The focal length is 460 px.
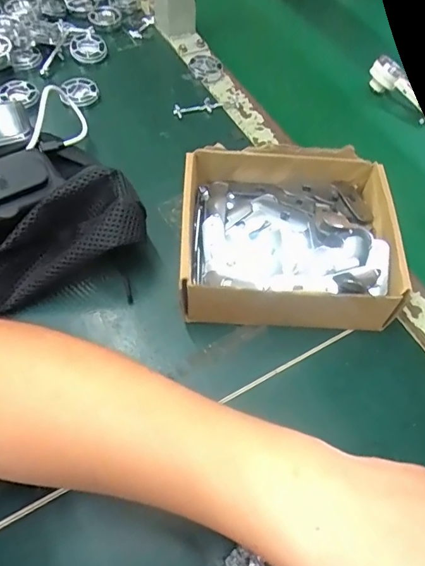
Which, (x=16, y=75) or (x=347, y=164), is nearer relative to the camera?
(x=347, y=164)

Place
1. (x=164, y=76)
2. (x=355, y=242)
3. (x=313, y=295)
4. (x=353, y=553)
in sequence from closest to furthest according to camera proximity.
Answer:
(x=353, y=553)
(x=313, y=295)
(x=355, y=242)
(x=164, y=76)

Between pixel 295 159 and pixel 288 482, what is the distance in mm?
278

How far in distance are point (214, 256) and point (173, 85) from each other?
25.7cm

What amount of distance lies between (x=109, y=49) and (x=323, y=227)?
0.361 metres

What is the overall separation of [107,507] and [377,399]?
0.204 m

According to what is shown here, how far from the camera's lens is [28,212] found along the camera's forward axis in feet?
1.147

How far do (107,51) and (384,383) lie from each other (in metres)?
0.480

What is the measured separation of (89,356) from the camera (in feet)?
0.832

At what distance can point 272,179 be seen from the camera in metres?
0.417

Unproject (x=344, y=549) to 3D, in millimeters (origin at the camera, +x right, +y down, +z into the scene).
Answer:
(55, 110, 187)

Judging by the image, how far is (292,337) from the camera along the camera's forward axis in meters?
0.365

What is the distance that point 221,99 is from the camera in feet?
1.686

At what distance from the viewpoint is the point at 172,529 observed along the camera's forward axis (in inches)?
11.47

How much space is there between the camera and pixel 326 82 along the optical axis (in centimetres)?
62.3

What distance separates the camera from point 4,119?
0.403 m

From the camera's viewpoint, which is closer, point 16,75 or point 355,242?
point 355,242

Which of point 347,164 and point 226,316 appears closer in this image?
point 226,316

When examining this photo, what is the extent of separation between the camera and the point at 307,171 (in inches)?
15.90

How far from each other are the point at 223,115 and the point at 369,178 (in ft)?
0.606

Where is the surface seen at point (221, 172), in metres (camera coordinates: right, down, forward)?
(0.009, -0.100, 0.416)

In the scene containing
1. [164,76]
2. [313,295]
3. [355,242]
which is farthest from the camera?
[164,76]

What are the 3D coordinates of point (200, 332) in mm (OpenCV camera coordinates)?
(-9, 39, 366)
